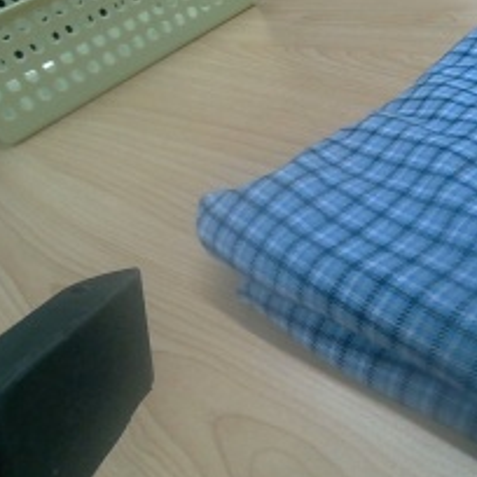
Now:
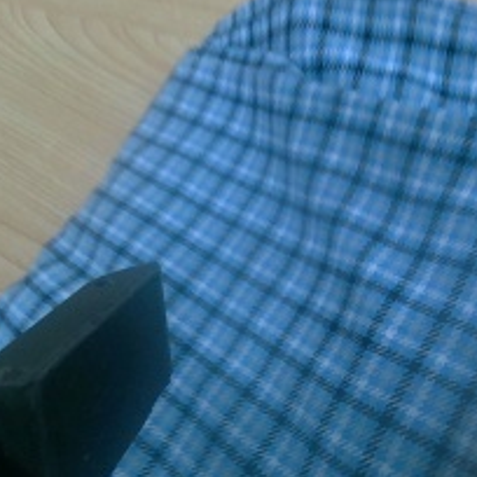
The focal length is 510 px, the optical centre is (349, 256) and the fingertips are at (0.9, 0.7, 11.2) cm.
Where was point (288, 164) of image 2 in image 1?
out of view
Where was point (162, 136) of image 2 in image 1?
[460, 63]
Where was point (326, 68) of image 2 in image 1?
out of view
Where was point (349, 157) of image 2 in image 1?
out of view
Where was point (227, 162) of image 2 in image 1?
out of view
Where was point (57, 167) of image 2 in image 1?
[335, 115]
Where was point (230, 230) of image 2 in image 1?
out of view
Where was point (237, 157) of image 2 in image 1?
out of view
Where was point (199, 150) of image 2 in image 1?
out of view
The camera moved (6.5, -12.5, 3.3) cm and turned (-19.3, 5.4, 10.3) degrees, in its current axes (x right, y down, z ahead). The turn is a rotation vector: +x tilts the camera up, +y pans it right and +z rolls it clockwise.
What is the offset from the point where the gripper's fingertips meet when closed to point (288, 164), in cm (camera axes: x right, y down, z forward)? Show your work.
Match in image 1: out of view, so can't triangulate
Depth ≈ 12.8 cm
Right of the camera = (x − centre x) × depth / focal length = (288 − 349) × 12.8 / 510 = -1.5 cm
Down from the camera = (y − centre y) × depth / focal length = (164 − 256) × 12.8 / 510 = -2.3 cm
From the fingertips = (right, down, depth) − fingertips = (-1.5, -2.3, 12.8) − (0.9, 0.7, 11.2) = (-2.4, -3.0, 1.6) cm
Is that point where the fingertips would close? no
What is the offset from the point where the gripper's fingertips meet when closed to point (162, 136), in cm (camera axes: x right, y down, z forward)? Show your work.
Match in image 1: (460, 63)
Lens distortion: small
Corrected for the turn = (460, 63) rotated by (19.3, -5.4, -10.3) degrees = (368, -184)
Shift in y = -184 − 136 = -320 px
Pixels from centre = -184 − 256 = -440 px
Depth = (focal length × move down − pixels from centre × move ahead) / shift = (510 × (-12.5) − (-440) × 3.3) / (-320) = (-6375 − (-1452)) / (-320) = -4923 / (-320) = 15.4 cm
Right of the camera = (x − centre x) × depth / focal length = (162 − 349) × 15.4 / 510 = -5.6 cm
Down from the camera = (y − centre y) × depth / focal length = (136 − 256) × 15.4 / 510 = -3.6 cm
From the fingertips = (right, down, depth) − fingertips = (-5.6, -3.6, 15.4) − (0.9, 0.7, 11.2) = (-6.5, -4.3, 4.2) cm
Is that point where the fingertips would close? no
